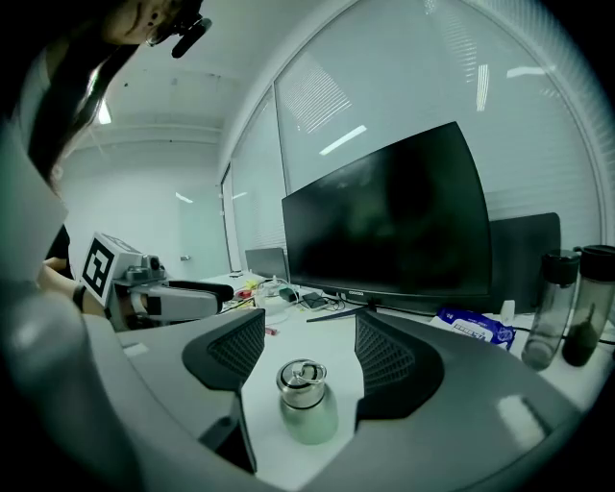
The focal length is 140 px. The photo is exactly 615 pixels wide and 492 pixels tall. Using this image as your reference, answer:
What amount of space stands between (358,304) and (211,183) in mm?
3099

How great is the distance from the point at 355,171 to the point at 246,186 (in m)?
1.297

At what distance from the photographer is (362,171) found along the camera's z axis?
33.1 centimetres

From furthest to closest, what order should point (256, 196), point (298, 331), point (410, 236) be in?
point (256, 196), point (298, 331), point (410, 236)

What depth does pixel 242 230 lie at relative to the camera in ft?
5.040

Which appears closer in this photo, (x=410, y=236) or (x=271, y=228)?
(x=410, y=236)

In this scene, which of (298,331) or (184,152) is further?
(184,152)

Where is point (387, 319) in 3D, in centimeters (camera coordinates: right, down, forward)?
(4.2, 4.1, 6.4)

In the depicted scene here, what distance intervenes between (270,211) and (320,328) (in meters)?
0.826

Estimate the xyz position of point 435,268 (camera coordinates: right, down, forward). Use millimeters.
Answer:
(255, 56, 230)

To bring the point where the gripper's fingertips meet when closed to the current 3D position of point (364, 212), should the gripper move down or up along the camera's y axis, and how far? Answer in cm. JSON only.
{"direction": "up", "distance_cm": 12.2}

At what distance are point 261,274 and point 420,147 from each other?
1219 mm

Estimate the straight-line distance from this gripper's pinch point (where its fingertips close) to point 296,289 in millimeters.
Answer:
726

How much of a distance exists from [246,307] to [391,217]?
64.2 cm

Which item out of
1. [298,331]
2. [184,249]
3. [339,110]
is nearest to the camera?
[298,331]

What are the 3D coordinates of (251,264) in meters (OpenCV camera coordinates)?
(-0.552, 0.236, 1.347)

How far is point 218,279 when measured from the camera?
1294 millimetres

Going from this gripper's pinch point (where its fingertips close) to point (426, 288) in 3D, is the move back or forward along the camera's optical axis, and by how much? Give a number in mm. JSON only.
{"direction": "forward", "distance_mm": 136}

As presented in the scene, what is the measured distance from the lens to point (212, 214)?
93.53 inches

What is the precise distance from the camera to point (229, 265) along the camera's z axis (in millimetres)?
2463

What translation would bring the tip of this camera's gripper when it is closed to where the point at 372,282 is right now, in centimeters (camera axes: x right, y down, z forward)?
(16.8, 5.3, 22.9)

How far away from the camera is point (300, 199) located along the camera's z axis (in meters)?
0.512

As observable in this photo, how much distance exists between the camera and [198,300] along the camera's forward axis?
107 millimetres

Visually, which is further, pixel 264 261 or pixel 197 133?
pixel 197 133

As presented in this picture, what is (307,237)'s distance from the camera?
1.645 feet

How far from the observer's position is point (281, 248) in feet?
2.893

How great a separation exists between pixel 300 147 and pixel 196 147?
3014 millimetres
